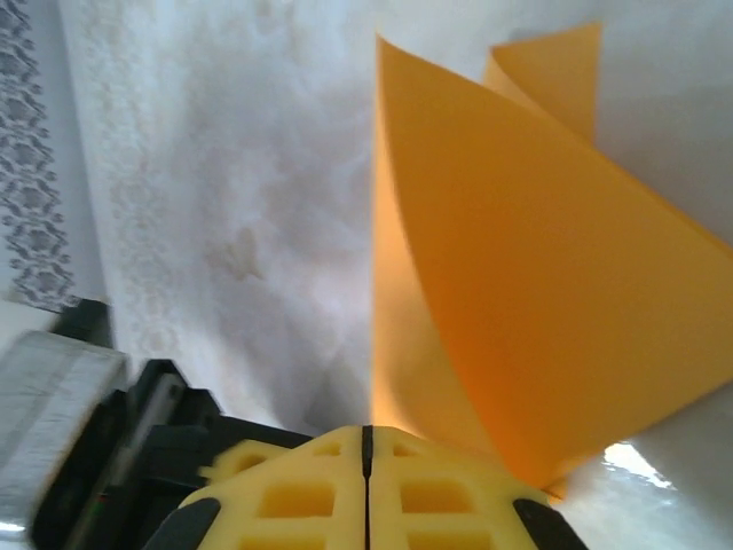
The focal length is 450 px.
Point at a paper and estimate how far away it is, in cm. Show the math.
Location: (553, 306)
Endpoints: (553, 37), (553, 480)
Span in the image = 480 - 37 = 443 px
Physical span ≈ 9.3 cm
Distance = focal length * physical span / span in the image = 450 * 9.3 / 443 = 9.4 cm
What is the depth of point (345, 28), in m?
0.139
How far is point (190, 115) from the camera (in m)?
0.258
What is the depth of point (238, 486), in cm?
6.7
